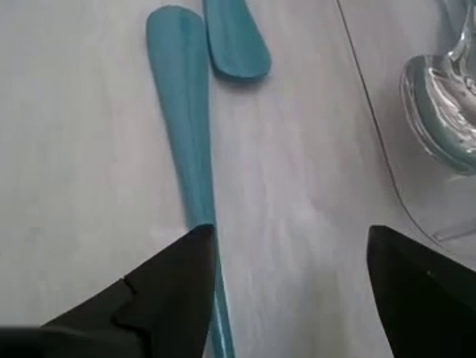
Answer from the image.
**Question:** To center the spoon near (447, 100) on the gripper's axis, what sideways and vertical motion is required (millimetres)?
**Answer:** 55 right / 27 up

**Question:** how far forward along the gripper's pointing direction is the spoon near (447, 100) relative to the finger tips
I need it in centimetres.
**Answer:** 4.7

